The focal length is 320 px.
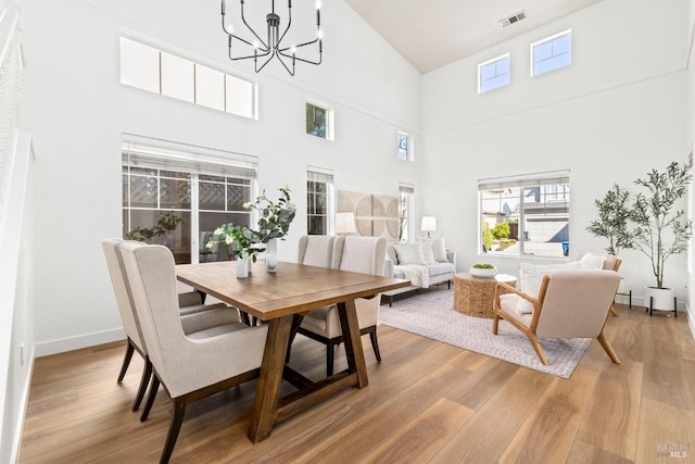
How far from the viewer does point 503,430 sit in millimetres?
1783

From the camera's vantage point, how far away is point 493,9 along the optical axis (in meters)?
5.08

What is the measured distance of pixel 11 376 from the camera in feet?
4.83

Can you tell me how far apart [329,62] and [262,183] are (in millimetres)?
2414

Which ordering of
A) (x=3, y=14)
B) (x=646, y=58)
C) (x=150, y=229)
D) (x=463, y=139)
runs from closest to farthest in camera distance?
1. (x=3, y=14)
2. (x=150, y=229)
3. (x=646, y=58)
4. (x=463, y=139)

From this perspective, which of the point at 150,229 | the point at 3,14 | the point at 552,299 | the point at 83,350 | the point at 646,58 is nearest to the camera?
the point at 3,14

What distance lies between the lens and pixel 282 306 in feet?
5.01

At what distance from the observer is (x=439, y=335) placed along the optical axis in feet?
10.8

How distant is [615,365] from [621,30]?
493 cm

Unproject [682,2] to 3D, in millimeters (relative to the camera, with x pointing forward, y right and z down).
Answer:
(4246, 4438, -3035)

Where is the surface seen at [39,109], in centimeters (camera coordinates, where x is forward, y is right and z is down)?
(279, -268, -107)

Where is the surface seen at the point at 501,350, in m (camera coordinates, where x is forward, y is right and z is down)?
(2.87, 1.38, 1.06)

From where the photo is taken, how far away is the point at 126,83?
3.34 m

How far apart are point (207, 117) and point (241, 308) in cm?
305

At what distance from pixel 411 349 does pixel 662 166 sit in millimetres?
4480

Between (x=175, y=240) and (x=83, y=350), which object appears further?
(x=175, y=240)

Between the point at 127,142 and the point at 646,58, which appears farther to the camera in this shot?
the point at 646,58

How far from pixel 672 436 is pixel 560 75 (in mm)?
5385

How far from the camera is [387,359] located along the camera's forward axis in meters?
2.73

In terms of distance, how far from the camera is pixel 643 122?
455cm

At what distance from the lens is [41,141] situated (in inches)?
110

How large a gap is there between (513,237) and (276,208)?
4982mm

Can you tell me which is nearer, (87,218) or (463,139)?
(87,218)
